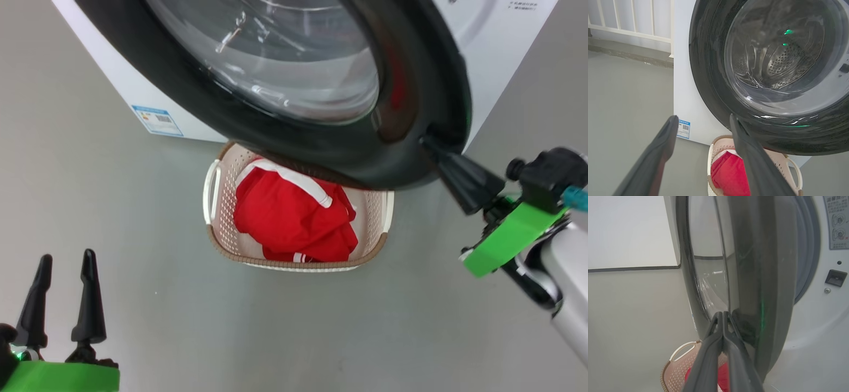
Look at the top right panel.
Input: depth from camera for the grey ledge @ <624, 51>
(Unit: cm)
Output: Approximately 89 cm
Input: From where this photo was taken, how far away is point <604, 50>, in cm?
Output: Approximately 89 cm
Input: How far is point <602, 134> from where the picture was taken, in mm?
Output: Approximately 466 mm
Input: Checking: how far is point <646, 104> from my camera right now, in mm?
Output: Approximately 647 mm
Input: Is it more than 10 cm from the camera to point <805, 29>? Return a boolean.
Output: True
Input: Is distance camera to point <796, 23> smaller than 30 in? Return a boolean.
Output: True
